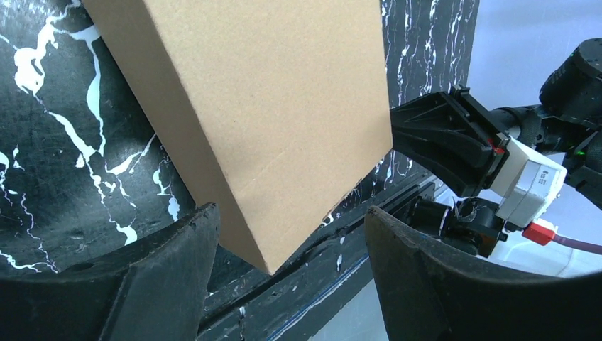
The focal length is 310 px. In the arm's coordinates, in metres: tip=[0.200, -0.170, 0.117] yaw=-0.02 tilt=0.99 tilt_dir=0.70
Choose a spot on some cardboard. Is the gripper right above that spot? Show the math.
Cardboard: pixel (253, 74)
Going straight down, the gripper lands at: (236, 190)
Error right in the image ≈ 0.014 m
Error up in the image ≈ 0.063 m
Image right, in the arm's axes = (cos(yaw), sin(yaw)) = (cos(-0.02), sin(-0.02)) = (1.000, -0.020)
Image up, in the arm's axes = (-sin(yaw), cos(yaw)) = (0.020, 1.000)
Move = error right * image right + error up * image up = 0.014 * (1.000, -0.020) + 0.063 * (0.020, 1.000) = (0.015, 0.063) m
Goal = tip + move = (0.200, -0.170) + (0.015, 0.063) = (0.215, -0.107) m
Length of the move = sqrt(0.015^2 + 0.063^2) = 0.065 m
Lined up (within 0.02 m)? 0.065 >= 0.02, so no
